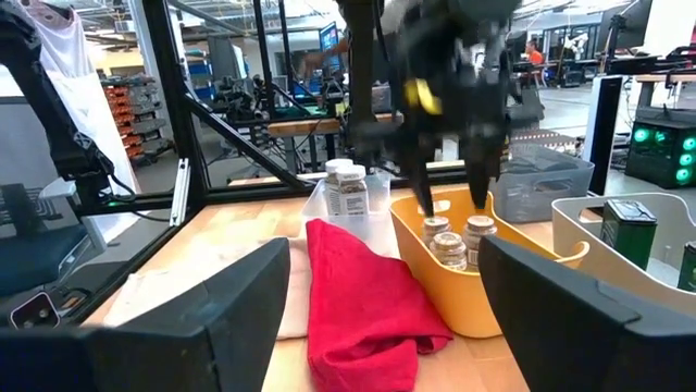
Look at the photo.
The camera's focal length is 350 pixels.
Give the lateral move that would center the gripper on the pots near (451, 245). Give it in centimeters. right by 10.2 centimetres
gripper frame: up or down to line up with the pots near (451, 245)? down
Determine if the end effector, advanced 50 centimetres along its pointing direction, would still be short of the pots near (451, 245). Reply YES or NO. NO
